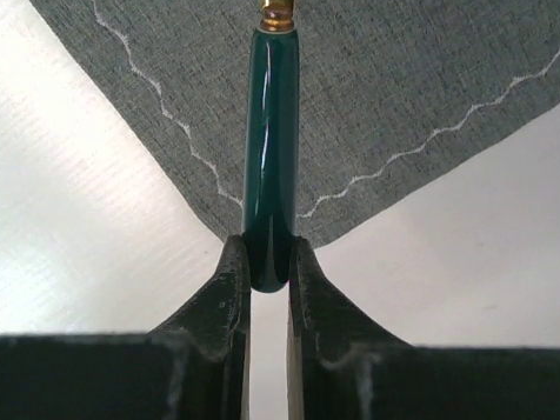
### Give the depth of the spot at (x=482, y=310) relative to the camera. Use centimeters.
27.3 centimetres

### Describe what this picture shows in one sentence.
A dark gripper holds the end of a glossy dark green handle with a gold-coloured collar, above a grey cloth with a pale wavy line of stitching on a white surface.

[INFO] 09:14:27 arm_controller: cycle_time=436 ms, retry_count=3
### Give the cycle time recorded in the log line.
436 ms

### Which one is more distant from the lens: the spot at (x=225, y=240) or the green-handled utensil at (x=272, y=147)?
the spot at (x=225, y=240)

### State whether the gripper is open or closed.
Closed around an object

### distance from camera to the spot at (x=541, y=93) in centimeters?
21.3 centimetres

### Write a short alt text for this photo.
Gripper holding a glossy dark green handle

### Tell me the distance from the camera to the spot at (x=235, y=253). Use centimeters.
12.5 centimetres

